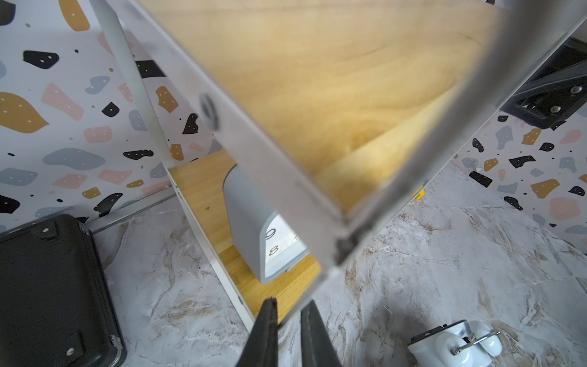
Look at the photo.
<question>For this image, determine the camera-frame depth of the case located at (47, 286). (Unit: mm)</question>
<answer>That's 238 millimeters.</answer>
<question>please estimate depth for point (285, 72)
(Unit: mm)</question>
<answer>About 66 millimeters from the camera.</answer>
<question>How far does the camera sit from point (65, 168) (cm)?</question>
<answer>Roughly 29.2 centimeters from the viewpoint.</answer>
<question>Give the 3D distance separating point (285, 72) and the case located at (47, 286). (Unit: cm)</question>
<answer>Close to 35.6 centimeters.</answer>
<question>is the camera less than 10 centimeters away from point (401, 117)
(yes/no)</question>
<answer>Yes</answer>
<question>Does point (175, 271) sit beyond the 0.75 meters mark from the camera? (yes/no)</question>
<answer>No</answer>
